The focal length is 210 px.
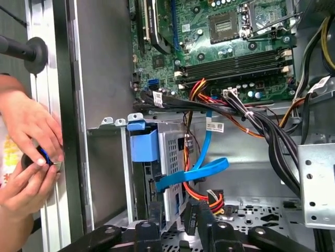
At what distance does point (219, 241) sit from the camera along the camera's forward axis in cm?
9.5

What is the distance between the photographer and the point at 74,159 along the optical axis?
0.704 feet

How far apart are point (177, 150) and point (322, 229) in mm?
152

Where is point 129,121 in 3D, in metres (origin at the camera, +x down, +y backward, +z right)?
(-0.007, -0.208, -0.037)

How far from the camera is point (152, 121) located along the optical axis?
0.684 feet

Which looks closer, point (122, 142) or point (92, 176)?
point (122, 142)

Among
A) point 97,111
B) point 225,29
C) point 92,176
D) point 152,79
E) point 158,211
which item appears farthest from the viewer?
point 152,79

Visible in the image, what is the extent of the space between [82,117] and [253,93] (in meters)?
0.222

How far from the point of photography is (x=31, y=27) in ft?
1.590

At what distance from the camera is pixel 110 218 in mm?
266

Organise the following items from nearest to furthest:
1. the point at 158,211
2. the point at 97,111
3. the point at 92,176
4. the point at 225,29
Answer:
1. the point at 158,211
2. the point at 92,176
3. the point at 97,111
4. the point at 225,29

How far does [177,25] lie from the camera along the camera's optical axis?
33.5cm

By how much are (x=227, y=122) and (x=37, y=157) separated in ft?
1.154

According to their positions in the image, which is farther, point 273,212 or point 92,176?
point 273,212

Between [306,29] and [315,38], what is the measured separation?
2.8 centimetres

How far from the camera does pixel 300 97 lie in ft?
0.880

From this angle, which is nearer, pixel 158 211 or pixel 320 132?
pixel 158 211

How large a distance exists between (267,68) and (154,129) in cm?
18.2

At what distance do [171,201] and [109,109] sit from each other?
154 millimetres

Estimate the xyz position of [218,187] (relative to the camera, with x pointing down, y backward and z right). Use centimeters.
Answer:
(9.4, -33.0, 8.2)

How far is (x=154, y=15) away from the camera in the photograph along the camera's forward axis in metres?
0.274

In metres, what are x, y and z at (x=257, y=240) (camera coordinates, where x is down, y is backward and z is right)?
(0.055, -0.102, 0.045)

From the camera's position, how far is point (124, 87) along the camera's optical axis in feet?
1.102
